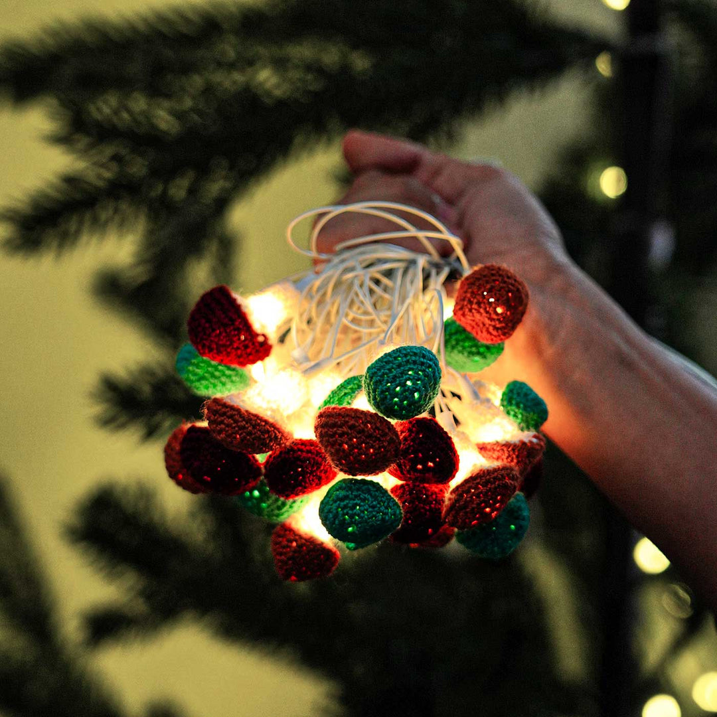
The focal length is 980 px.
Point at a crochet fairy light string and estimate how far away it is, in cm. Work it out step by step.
Location: (363, 399)
Opposite edges: (182, 376), (544, 405)
Size in the image = √((544 − 182)² + (405 − 376)²) = 363 px
True size ≈ 15.3 cm
Depth = focal length × true size ÷ size in the image = 980 × 15.3 ÷ 363 = 41.3 cm
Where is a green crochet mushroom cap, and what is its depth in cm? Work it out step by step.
Location: (359, 512)
Opposite edges: (318, 506), (401, 518)
Size in the image = √((401 − 318)² + (518 − 506)²) = 84 px
True size ≈ 3.2 cm
Depth = focal length × true size ÷ size in the image = 980 × 3.2 ÷ 84 = 37.3 cm
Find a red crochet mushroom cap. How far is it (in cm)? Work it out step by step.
Location: (357, 439)
Opposite edges: (316, 420), (396, 458)
Size in the image = √((396 − 316)² + (458 − 420)²) = 89 px
True size ≈ 3.3 cm
Depth = focal length × true size ÷ size in the image = 980 × 3.3 ÷ 89 = 36.3 cm
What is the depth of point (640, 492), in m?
0.500
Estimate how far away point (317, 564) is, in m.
0.409
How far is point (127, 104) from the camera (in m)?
0.483
